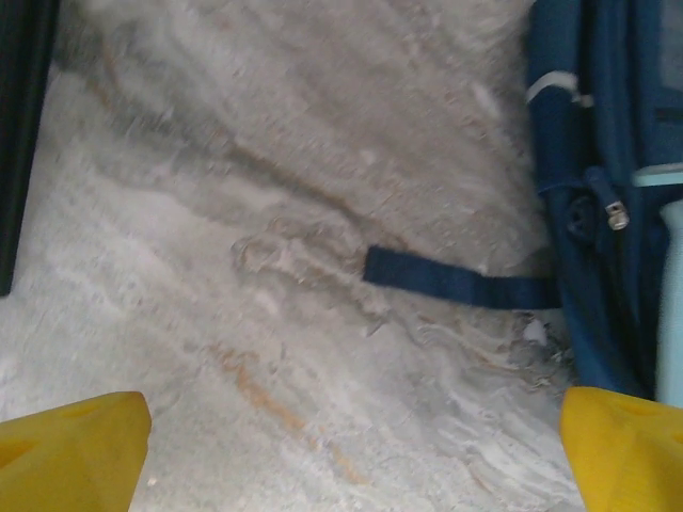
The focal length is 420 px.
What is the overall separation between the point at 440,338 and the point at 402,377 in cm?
3.7

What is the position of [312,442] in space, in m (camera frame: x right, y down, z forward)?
(-0.020, 0.109, 0.246)

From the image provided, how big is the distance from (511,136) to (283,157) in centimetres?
18.3

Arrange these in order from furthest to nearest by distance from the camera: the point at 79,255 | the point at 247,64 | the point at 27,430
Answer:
the point at 247,64, the point at 79,255, the point at 27,430

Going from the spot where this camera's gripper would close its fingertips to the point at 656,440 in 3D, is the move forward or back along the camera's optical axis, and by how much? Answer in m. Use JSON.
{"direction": "back", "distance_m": 0.026}

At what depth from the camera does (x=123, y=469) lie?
0.279 ft

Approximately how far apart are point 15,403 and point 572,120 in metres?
0.377

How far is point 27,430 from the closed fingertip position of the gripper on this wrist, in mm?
61

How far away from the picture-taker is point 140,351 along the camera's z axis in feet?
0.722

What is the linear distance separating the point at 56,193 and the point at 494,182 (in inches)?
11.06

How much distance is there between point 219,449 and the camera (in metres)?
0.228

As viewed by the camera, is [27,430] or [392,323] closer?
[27,430]

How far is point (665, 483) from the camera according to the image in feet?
0.209

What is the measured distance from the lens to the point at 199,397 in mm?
228

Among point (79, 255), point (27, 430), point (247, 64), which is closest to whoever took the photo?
point (27, 430)

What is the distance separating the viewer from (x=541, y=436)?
303mm

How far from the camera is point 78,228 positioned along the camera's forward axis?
0.217 meters

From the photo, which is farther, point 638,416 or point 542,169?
point 542,169

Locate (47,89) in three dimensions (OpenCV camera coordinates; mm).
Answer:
(-158, -88, 218)

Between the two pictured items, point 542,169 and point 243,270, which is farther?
point 542,169

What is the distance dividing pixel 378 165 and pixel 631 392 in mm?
228

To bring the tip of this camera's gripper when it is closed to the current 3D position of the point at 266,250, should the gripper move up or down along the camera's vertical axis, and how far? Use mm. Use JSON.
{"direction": "up", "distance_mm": 39}

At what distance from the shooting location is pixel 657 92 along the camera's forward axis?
11.94 inches

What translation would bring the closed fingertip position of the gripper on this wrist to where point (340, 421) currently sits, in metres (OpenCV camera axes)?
(-0.005, 0.065, 0.160)

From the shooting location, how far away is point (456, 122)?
30.8 centimetres

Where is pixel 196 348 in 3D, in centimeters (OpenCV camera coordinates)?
(-8.3, 5.1, 23.0)

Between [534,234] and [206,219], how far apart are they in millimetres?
239
